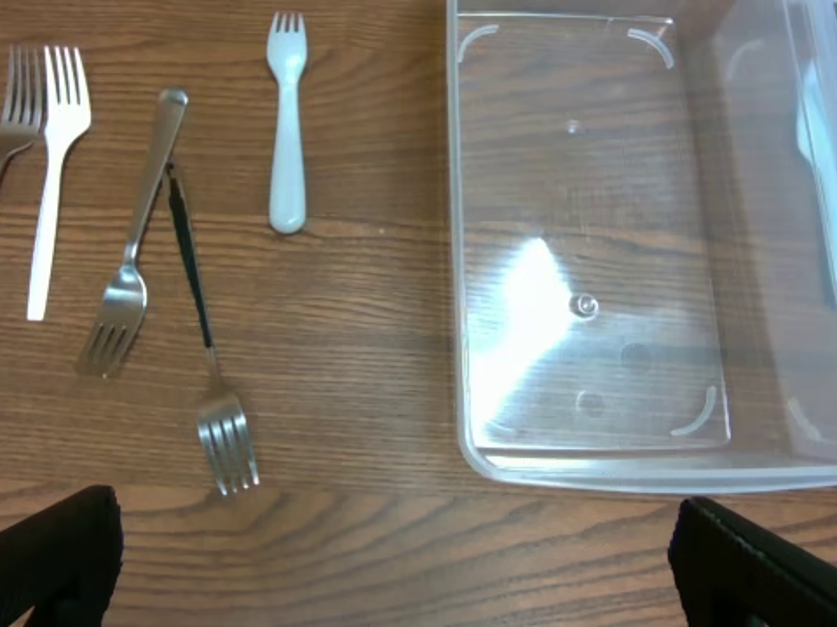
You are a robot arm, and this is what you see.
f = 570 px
**If someone pokes the right side of the pale plastic fork located at x=286, y=46 from the camera's perspective, does it slide closer or farther with respect to the white fork located at x=70, y=105?**
closer

**If the gripper needs to reach the white fork located at x=70, y=105, does it go left or right from the camera's viewpoint?**
left

**Seen from the wrist camera, if the pale plastic fork located at x=286, y=46 were carried over to a box held by the gripper, which way would the pale plastic fork located at x=286, y=46 move, left or right?**
right

**Suppose the image is mirrored so that its top and bottom trade places. Is the container located at x=686, y=333 then on the left or right side?**
right

